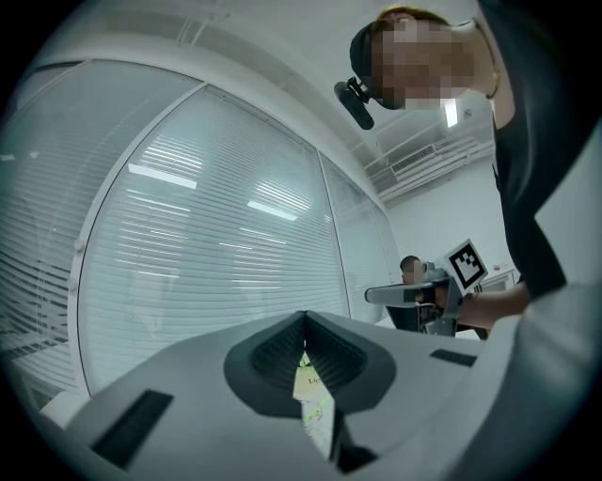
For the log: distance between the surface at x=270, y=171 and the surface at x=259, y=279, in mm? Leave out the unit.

542

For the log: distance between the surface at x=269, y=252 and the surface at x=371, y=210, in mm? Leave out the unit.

1652

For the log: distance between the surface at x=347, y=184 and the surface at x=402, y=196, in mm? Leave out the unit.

1830

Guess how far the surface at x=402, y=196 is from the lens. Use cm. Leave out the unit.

244.3

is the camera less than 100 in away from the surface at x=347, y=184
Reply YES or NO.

YES

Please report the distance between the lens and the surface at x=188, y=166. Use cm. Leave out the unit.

39.7

